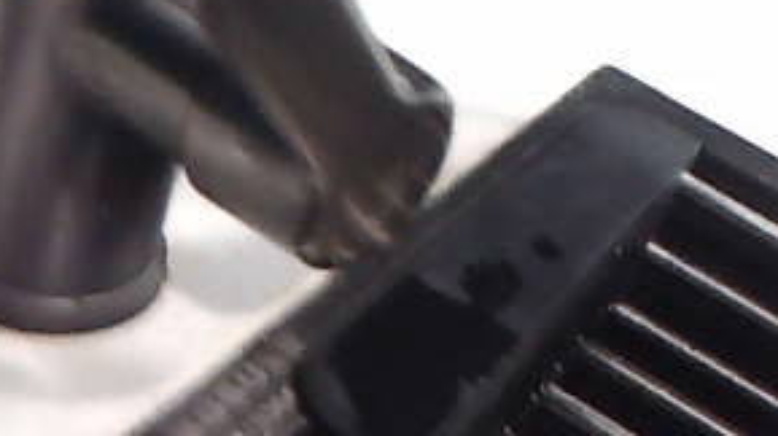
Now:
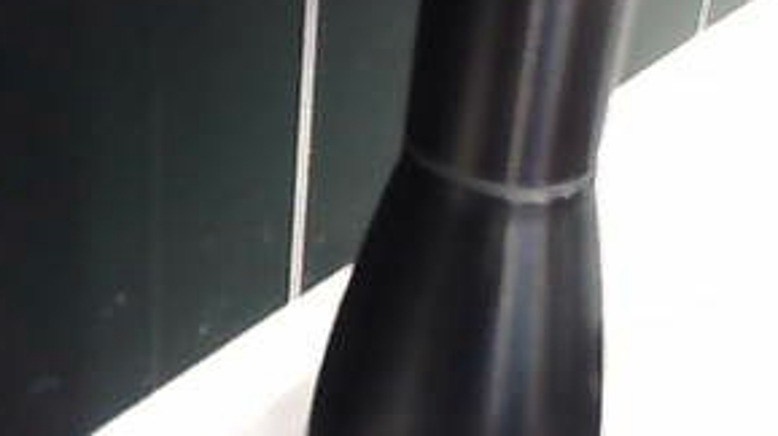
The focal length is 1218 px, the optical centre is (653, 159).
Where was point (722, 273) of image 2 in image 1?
out of view
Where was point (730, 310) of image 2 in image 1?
[435, 4]
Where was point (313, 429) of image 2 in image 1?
out of view
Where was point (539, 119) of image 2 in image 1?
out of view
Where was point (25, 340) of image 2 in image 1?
out of view
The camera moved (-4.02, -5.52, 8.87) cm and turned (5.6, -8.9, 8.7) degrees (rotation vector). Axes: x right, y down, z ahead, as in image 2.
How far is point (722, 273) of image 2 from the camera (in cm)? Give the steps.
Match in image 1: out of view, so can't triangulate
Depth ≈ 41.8 cm
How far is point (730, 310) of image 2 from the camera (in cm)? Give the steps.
Match in image 1: (435, 4)
Lens distortion: small
With the camera's turn undone = (435, 4) rotated by (-5.6, 8.9, -8.7) degrees = (615, 145)
Disparity in y = 145 - 310 = -165 px
Pixels from centre = 145 - 159 = -14 px
Depth = (focal length * move down - pixels from centre * move ahead) / disparity = (1218 * (-5.52) - (-14) * 8.87) / (-165) = (-6723.36 - (-124.18)) / (-165) = -6599.18 / (-165) = 40.0 cm
